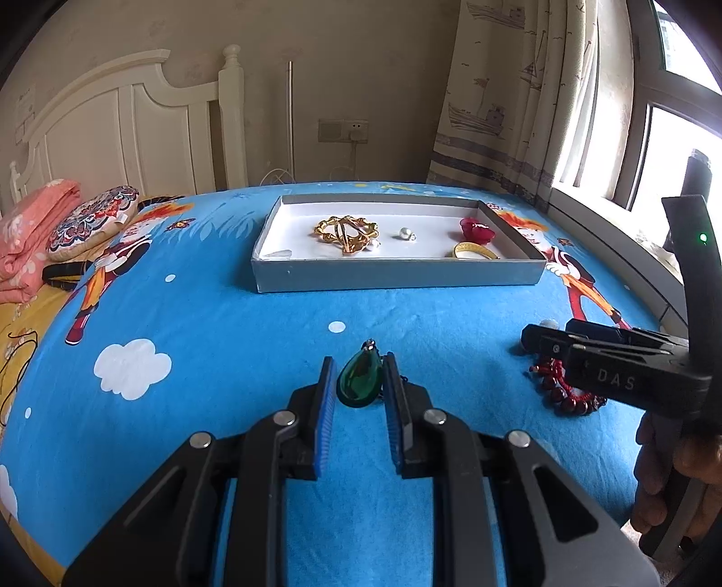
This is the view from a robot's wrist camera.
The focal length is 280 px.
In the real scene, pixel (x=299, y=345) and pixel (x=497, y=240) are separated by 28.3 centimetres, point to point.
The green teardrop pendant at (x=358, y=378) has a depth from the camera of 12.3 centimetres.
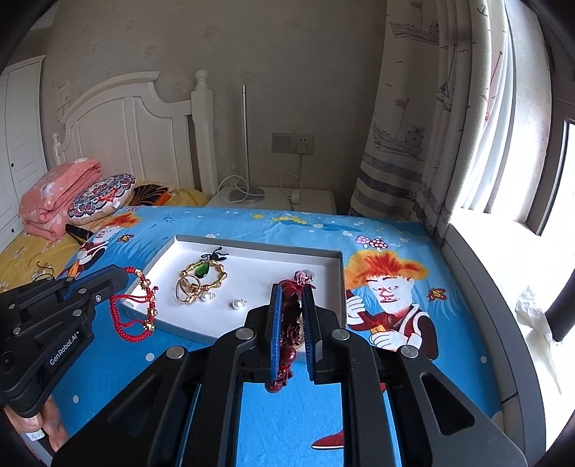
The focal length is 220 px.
In the real scene, pixel (x=247, y=292) and pixel (x=145, y=215) are separated by 36.4 centimetres, point to point.
Pixel (x=415, y=284) has a depth from the camera of 31.1 centimetres.
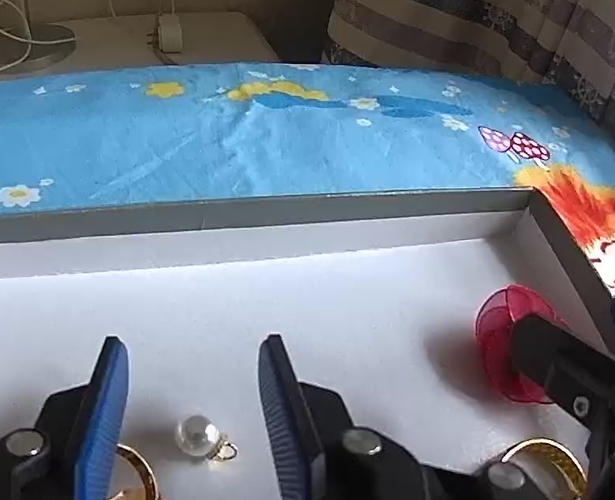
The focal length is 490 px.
In the real scene, the round glassy pearl earring at (x=198, y=434) and pixel (x=527, y=494) are separated by 9.4 centimetres, point to point.
Pixel (x=458, y=223) has a depth from the camera of 21.8 centimetres.
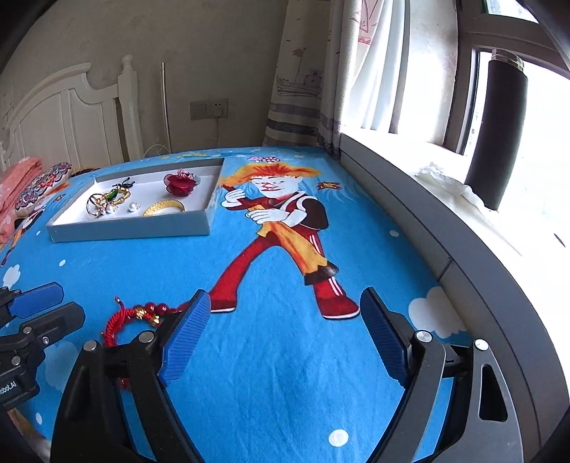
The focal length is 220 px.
In the real scene, the grey tray at (x=131, y=227) and the bedspread at (x=285, y=249) are separated by 18.0 centimetres, point to point.
The grey tray at (x=131, y=227) has a depth from the camera of 20.8 centimetres.
